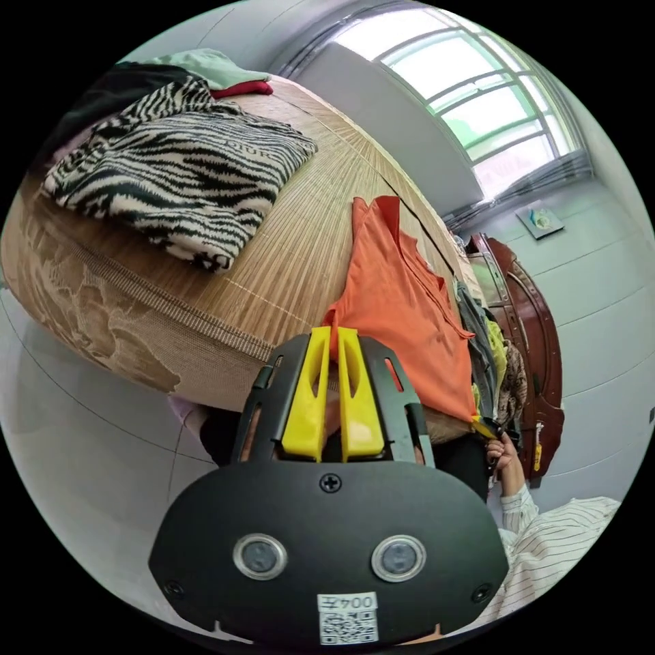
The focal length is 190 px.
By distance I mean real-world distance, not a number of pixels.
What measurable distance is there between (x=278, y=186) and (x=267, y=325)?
0.159 meters

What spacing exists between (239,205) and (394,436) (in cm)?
21.0

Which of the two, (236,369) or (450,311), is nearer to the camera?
(236,369)

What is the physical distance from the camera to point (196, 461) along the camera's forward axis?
0.455 meters

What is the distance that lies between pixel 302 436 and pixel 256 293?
12.6cm

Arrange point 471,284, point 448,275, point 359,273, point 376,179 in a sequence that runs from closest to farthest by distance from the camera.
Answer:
point 359,273 < point 376,179 < point 448,275 < point 471,284

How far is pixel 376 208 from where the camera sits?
0.336 meters

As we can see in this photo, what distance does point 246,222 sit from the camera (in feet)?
0.483

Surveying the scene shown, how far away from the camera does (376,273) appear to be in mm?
277

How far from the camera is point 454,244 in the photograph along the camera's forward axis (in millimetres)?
1487

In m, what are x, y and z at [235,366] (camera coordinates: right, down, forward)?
(-0.078, 0.026, 0.145)

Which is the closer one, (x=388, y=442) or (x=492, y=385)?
(x=388, y=442)

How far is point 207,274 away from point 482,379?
0.868 meters

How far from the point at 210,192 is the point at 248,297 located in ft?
0.367

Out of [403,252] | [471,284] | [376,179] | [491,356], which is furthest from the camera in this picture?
[471,284]

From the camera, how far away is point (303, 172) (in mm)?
263

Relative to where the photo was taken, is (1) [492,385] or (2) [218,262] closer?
(2) [218,262]

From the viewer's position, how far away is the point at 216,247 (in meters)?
0.114

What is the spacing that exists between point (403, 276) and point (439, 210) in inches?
98.28

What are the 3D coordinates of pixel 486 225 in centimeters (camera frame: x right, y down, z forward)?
(200.5, -139.6, 175.3)

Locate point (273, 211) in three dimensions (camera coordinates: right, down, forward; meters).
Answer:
(-0.068, -0.143, 0.194)

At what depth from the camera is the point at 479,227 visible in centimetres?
182.0

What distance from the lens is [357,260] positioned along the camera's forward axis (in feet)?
0.818
